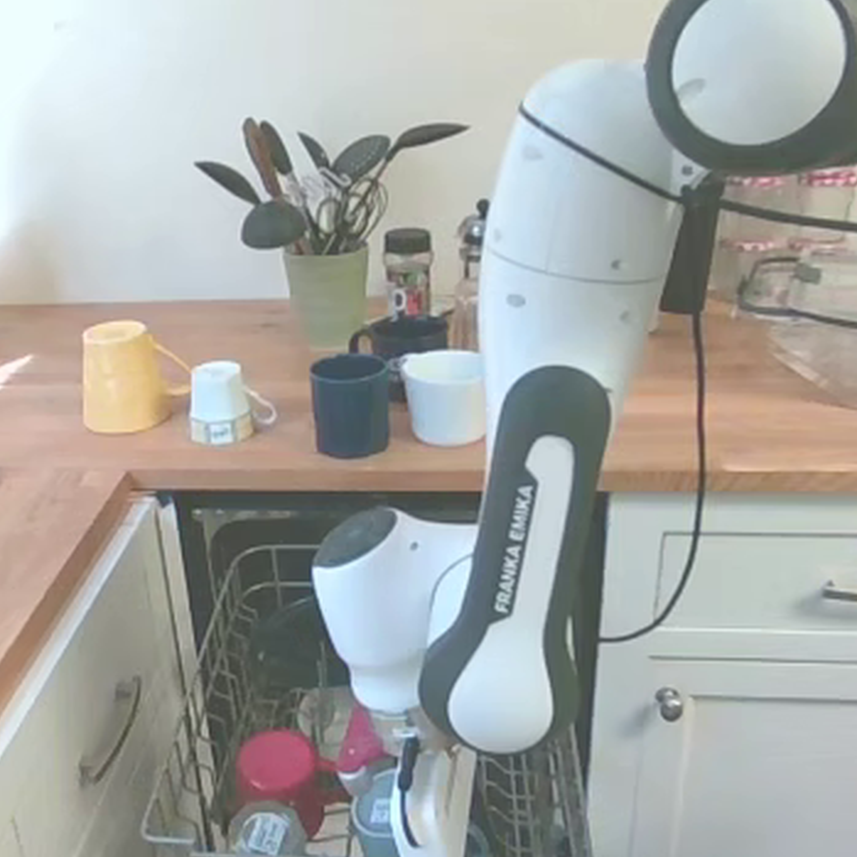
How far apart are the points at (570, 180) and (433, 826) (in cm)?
44.8
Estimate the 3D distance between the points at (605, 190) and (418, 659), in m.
0.354
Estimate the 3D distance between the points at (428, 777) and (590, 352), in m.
0.342
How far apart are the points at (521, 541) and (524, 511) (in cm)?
1.8
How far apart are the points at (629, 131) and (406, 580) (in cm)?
33.2
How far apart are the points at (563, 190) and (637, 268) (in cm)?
6.2
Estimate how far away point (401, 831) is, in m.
0.692
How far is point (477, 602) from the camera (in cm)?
59.0
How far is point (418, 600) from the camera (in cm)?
69.5
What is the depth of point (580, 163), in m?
0.532
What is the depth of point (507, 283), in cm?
58.0
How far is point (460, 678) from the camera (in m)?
0.598
